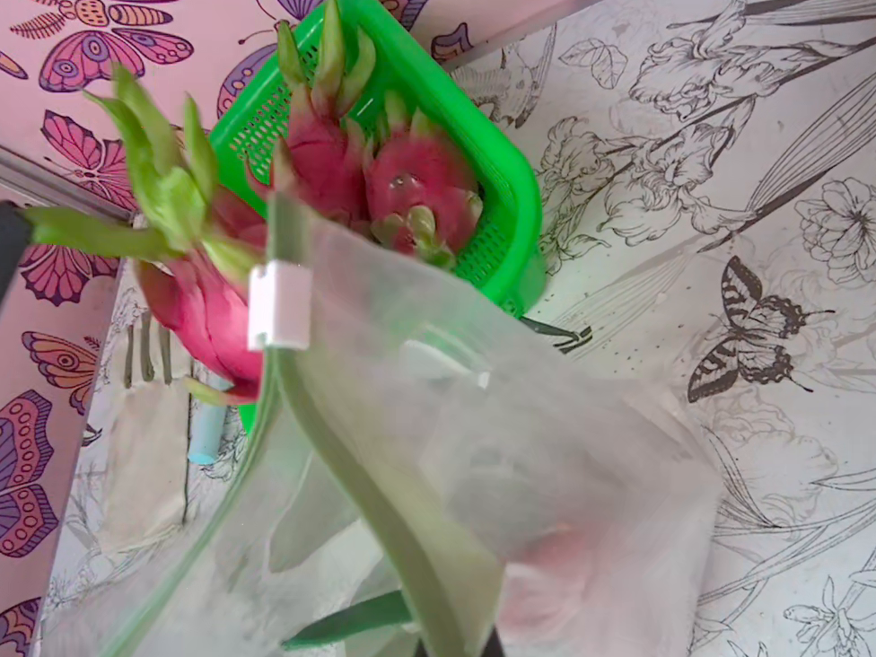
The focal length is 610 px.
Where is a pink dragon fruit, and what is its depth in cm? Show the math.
Location: (425, 203)
Opposite edges: (367, 165), (481, 200)
Size in pixels = √((481 - 367)² + (200 - 165)²) = 119 px
Real size ≈ 9.0 cm
Depth = focal length × real size / size in pixels = 610 × 9.0 / 119 = 46.1 cm
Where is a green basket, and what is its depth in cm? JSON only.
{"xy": [401, 75], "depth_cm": 51.3}
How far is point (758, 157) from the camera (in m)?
0.40
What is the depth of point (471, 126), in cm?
41.4
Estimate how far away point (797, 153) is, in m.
0.39
